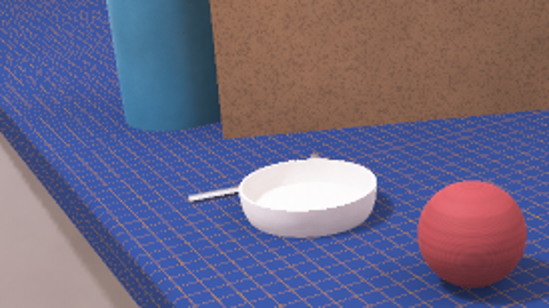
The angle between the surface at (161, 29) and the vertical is 1°.
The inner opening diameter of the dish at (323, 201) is 6.4 centimetres.
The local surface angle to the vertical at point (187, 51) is 1°.
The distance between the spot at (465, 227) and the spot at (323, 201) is 12.0 centimetres.
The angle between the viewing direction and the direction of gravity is 70°.
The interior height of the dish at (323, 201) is 1.2 centimetres.
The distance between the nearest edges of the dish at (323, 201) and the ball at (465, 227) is 5.0 centimetres.
